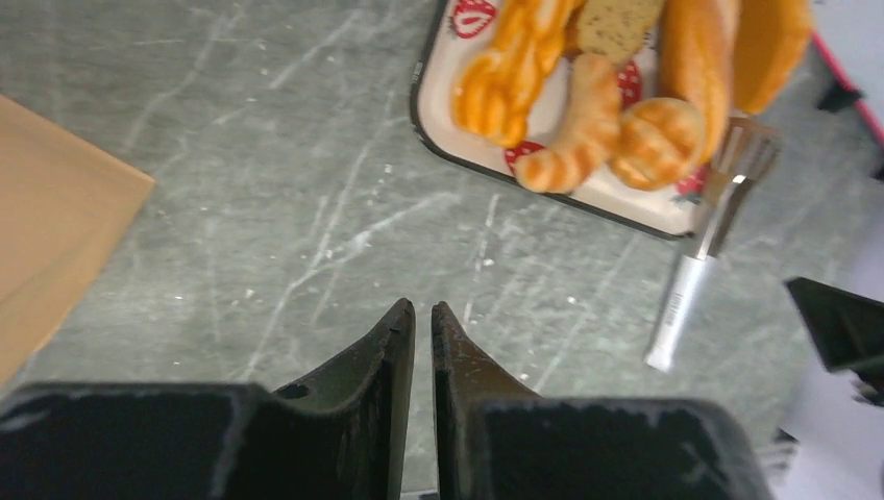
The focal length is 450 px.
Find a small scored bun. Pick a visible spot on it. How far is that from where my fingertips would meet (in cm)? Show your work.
Where the fingertips would meet: at (422, 305), depth ≈ 14.9 cm
Small scored bun: at (658, 151), depth ≈ 36.6 cm
Forward = object depth - fingertip depth = 36.6 - 14.9 = 21.7 cm
Right of the fingertips ≈ 18.4 cm
Down from the fingertips ≈ -10.0 cm
Distance = √(forward² + right² + down²) = √(21.7² + 18.4² + (-10.0)²) = 30.2 cm
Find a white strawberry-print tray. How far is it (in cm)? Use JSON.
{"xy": [658, 213], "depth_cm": 47.1}
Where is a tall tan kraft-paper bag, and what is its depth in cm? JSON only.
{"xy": [75, 193], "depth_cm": 28.8}
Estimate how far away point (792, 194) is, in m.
0.55
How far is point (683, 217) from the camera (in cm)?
48.5
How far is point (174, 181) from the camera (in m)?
0.31
